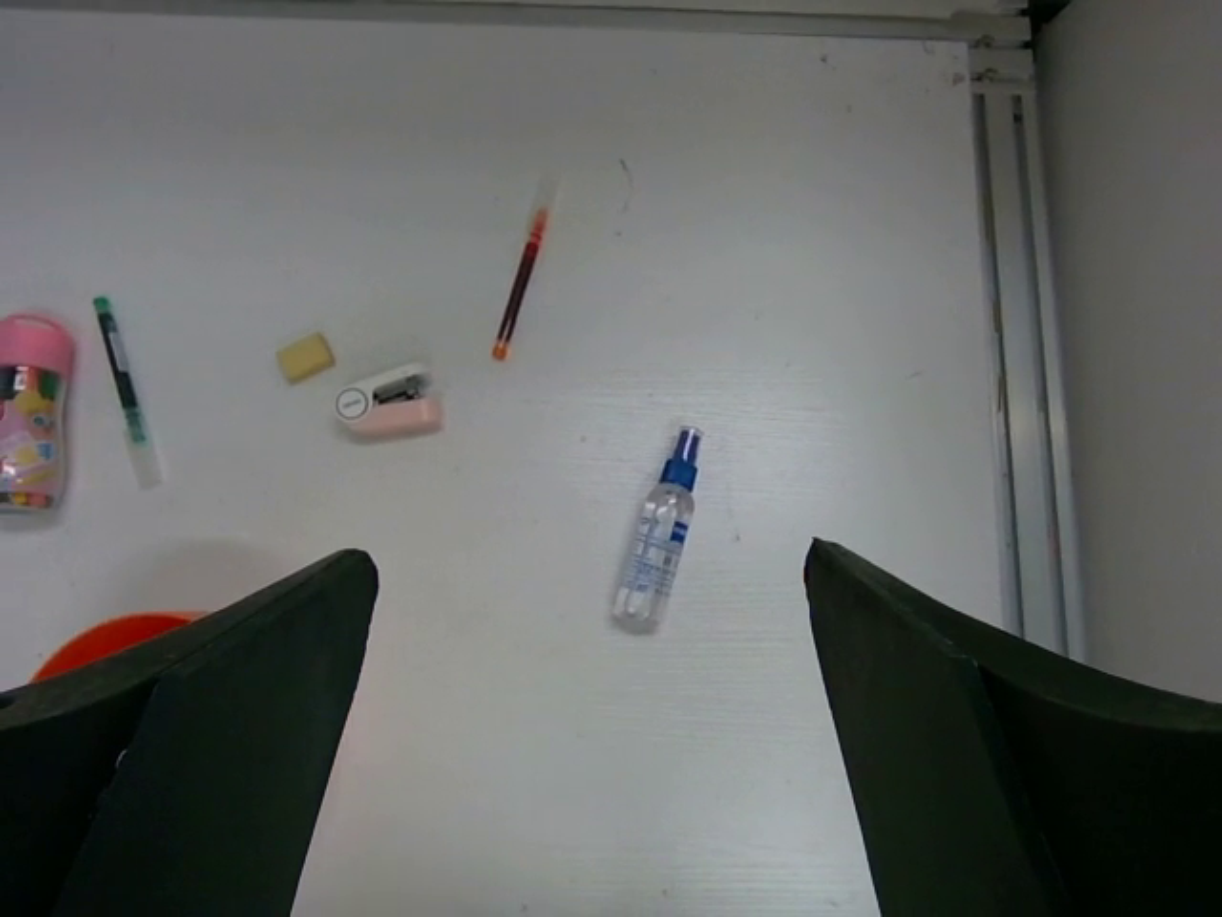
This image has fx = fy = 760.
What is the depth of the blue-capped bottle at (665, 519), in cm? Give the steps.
True span ≈ 13.9 cm
Endpoints: (632, 629), (694, 428)
Span in pixels = sqrt((694 - 632)^2 + (629 - 428)^2) = 210 px
Distance from the camera = focal length * true span / span in pixels = 760 * 13.9 / 210 = 50.3 cm
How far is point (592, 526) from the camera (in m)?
0.510
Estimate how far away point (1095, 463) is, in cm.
52.8
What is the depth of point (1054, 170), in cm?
57.4
